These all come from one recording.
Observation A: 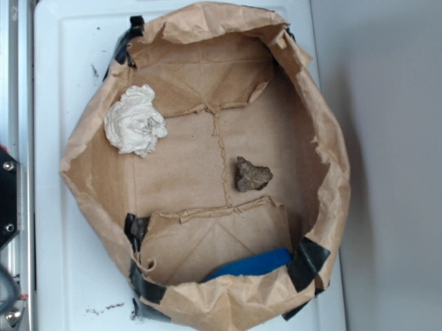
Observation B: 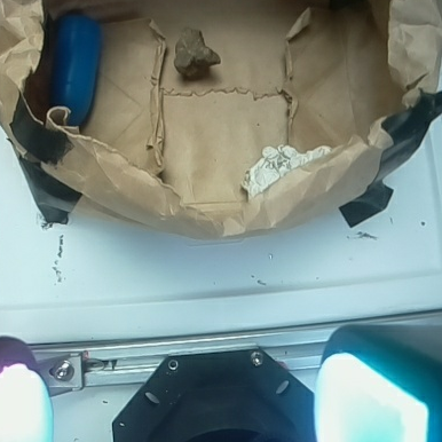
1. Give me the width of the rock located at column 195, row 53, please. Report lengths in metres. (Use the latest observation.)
Somewhere near 0.029 m.
